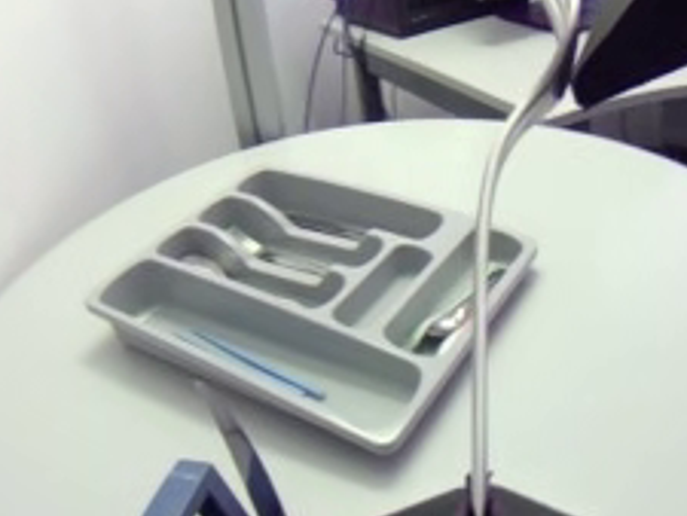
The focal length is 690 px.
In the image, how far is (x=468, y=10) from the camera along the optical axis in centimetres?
140.2

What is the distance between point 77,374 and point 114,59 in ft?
1.907

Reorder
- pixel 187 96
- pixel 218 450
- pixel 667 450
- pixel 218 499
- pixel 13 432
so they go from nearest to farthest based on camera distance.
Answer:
1. pixel 218 499
2. pixel 667 450
3. pixel 218 450
4. pixel 13 432
5. pixel 187 96

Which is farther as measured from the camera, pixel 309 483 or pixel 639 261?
pixel 639 261

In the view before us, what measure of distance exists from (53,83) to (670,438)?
89.3 centimetres

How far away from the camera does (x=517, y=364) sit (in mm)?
567

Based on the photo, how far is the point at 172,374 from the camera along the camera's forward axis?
63.4 cm

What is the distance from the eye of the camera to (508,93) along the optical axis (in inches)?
41.82

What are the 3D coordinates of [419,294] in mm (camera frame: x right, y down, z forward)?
(68, 33, 617)

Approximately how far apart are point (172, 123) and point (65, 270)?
0.457 meters

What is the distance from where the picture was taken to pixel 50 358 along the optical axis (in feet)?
2.258

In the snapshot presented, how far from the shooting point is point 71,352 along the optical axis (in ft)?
2.257

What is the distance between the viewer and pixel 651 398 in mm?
507

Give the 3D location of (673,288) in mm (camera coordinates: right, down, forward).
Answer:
(315, 26, 612)

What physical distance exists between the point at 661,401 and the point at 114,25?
95.3cm

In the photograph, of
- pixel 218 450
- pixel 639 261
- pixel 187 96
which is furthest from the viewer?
pixel 187 96

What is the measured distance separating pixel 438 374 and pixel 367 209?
0.271m

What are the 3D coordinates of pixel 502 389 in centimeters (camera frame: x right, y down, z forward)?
(12.8, 10.7, 54.6)

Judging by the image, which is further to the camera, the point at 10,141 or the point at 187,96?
the point at 187,96

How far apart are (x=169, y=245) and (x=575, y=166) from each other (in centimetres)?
49.7

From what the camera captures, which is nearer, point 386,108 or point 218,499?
point 218,499

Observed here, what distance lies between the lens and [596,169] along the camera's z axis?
2.680 ft

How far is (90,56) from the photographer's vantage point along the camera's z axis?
38.85 inches
